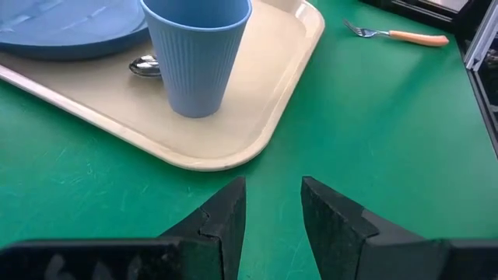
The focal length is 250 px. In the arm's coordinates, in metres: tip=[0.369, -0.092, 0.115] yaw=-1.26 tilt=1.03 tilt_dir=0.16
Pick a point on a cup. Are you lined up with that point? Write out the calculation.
Cup: at (203, 32)
Spot straight below the gripper: (230, 252)
Error right in the picture ≈ -0.044 m
Error up in the picture ≈ 0.112 m
Picture right, in the arm's axes = (cos(yaw), sin(yaw)) = (cos(-1.26), sin(-1.26)) = (0.306, -0.952)
Picture up, in the arm's axes = (-sin(yaw), cos(yaw)) = (0.952, 0.306)
Move = error right * picture right + error up * picture up = -0.044 * (0.306, -0.952) + 0.112 * (0.952, 0.306) = (0.093, 0.076) m
Goal = tip + move = (0.369, -0.092) + (0.093, 0.076) = (0.462, -0.016) m
Distance to move = sqrt(0.093^2 + 0.076^2) = 0.120 m
Lined up (within 0.02 m)? 0.120 >= 0.02, so no
